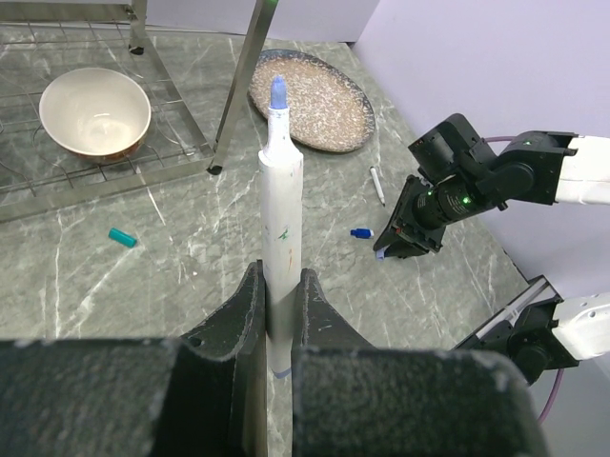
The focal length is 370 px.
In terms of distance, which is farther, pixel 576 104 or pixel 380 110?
pixel 380 110

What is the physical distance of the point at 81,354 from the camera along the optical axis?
0.033 meters

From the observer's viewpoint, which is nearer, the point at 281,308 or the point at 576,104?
the point at 281,308

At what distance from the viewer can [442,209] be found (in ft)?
1.571

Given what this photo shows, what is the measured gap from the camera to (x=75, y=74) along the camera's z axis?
1.420 ft

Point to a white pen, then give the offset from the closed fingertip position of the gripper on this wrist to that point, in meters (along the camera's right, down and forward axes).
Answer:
[282,210], offset (0.000, -0.023, -0.043)

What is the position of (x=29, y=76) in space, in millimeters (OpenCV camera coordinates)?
(-380, -213, 510)

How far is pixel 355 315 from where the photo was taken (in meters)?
0.531

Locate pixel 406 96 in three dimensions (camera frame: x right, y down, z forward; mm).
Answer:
(246, -322, 889)

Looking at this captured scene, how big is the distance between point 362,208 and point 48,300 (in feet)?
1.526

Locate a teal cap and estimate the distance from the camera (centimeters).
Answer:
(122,238), 44.4 centimeters

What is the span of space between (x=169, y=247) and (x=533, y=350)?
0.478 meters

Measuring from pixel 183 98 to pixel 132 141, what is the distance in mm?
215

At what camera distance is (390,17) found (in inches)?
34.07

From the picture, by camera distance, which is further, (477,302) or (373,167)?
(373,167)

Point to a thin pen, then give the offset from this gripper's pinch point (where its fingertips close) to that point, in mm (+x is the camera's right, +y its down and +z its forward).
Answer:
(378, 186), offset (144, -100, 536)

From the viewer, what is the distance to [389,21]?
86.8 centimetres

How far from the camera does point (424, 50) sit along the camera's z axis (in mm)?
821

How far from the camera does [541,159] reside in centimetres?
37.0

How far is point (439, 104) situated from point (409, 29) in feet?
0.607
